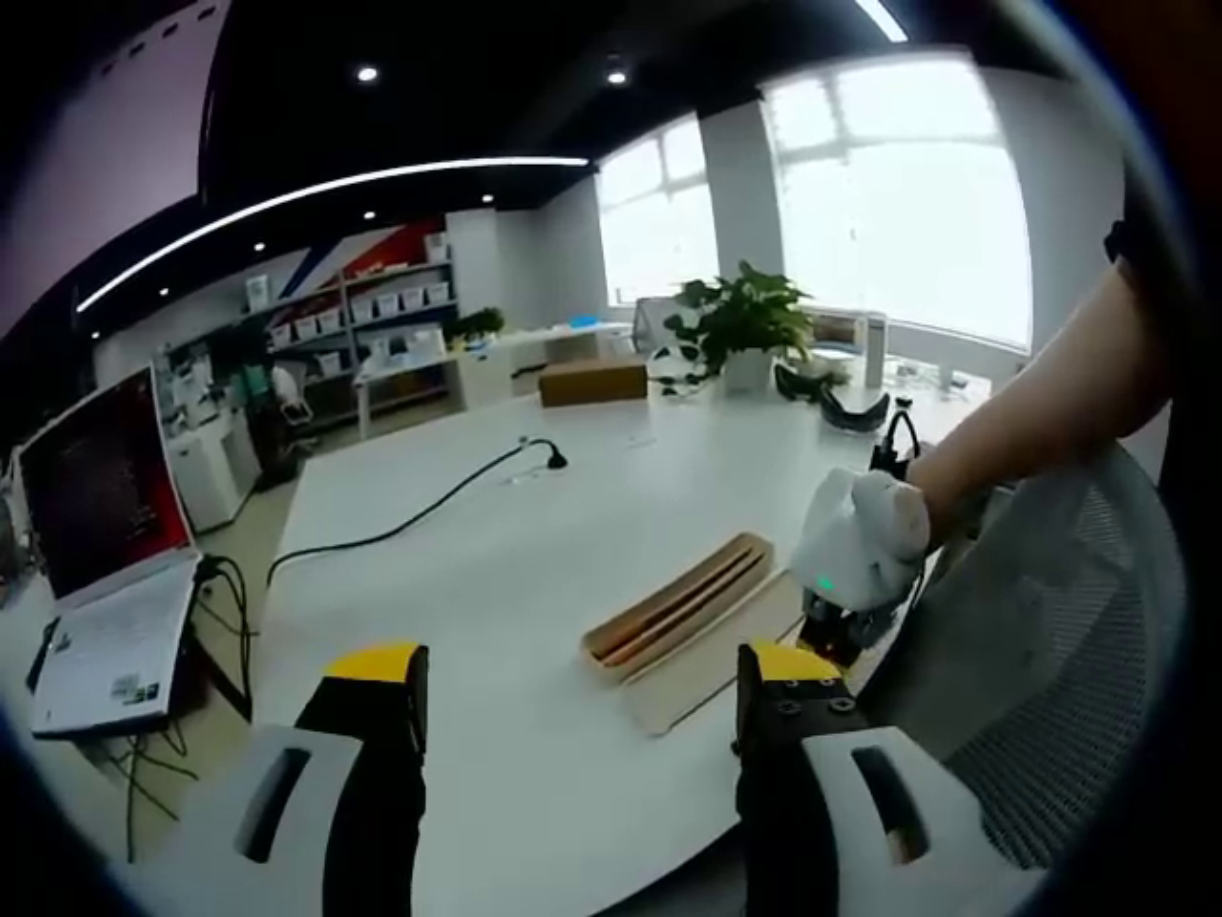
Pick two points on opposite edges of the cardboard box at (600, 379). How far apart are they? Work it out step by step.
True span ≈ 30.3 cm
Edge pixels: (538, 386), (647, 375)
Span in pixels = √((647 − 538)² + (386 − 375)²) = 110 px
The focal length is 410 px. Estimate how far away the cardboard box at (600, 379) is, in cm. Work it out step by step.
Distance from the camera = focal length × true span / span in pixels = 410 × 30.3 / 110 = 112.9 cm
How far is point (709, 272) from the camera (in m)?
3.239
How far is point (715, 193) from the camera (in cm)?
273.4
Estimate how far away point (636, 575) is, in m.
0.443
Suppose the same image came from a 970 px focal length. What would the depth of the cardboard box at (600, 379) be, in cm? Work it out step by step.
Distance from the camera = focal length × true span / span in pixels = 970 × 30.3 / 110 = 267.2 cm
